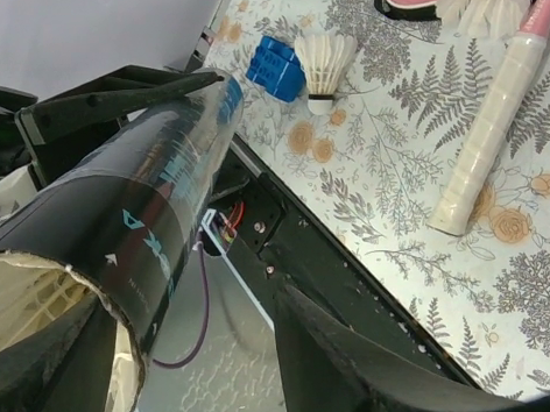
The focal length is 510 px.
how much further is point [216, 206] than the shuttlecock located at [13, 290] from the cam
1) 83.3 cm 2) 33.0 cm 3) 52.5 cm
Answer: 3
how much further is point [272, 18] than point [94, 111] from the cam
1) 22.7 cm 2) 36.6 cm 3) 14.1 cm
Answer: 2
how much further is point [533, 263] than point [351, 343] from the cam
1) 17.3 cm 2) 32.1 cm 3) 59.4 cm
Answer: 2
how much further is point [418, 69] than point [485, 137] from the cam
1) 33.1 cm 2) 7.7 cm 3) 16.0 cm 4) 3.7 cm
Answer: 2
Please give distance of the shuttlecock located at [13, 290] from point [216, 206].
1) 93.9 cm 2) 52.5 cm
Answer: 2
